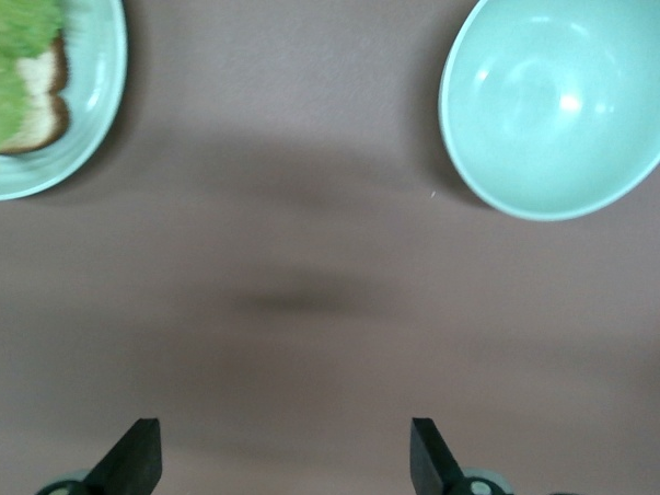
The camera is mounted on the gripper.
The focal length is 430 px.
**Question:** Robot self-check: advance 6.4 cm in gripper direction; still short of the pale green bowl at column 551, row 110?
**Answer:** yes

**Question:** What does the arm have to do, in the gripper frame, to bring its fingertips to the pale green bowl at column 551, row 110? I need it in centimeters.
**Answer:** Go 15.9 cm to the right, 15.2 cm up and 11.3 cm forward.

